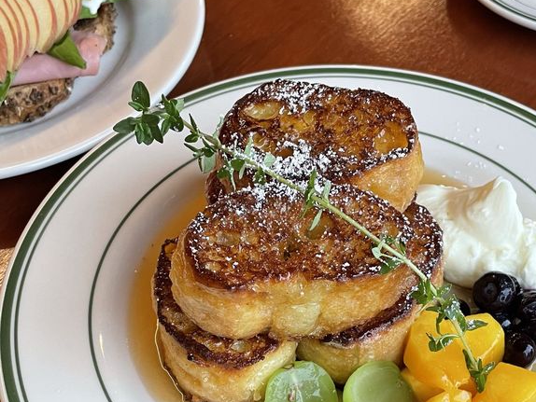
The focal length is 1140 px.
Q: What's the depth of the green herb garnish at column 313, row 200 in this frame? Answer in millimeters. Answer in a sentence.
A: The green herb garnish at column 313, row 200 is at a depth of 403 millimeters.
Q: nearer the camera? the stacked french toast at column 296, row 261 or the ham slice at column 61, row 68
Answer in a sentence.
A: Comparing the stacked french toast at column 296, row 261 with the ham slice at column 61, row 68, the nearer to the camera is the stacked french toast.
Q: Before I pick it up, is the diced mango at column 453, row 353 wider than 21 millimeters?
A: yes
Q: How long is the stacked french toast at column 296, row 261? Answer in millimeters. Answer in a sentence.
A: The longest side of the stacked french toast at column 296, row 261 is approximately 132 millimeters.
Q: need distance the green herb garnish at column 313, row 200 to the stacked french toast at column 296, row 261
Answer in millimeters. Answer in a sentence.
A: A string stretched from the green herb garnish at column 313, row 200 to the stacked french toast at column 296, row 261 would measure 24 millimeters.
